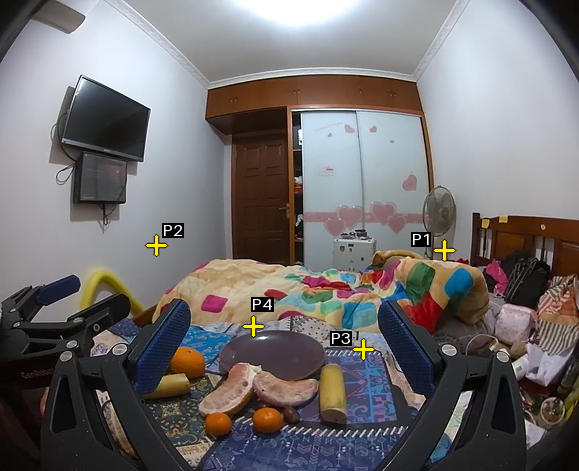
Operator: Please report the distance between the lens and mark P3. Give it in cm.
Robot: around 39.4 cm
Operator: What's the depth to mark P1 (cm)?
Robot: around 175.4 cm
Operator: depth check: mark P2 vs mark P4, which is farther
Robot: mark P2
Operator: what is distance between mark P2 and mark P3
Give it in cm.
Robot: around 174.6 cm
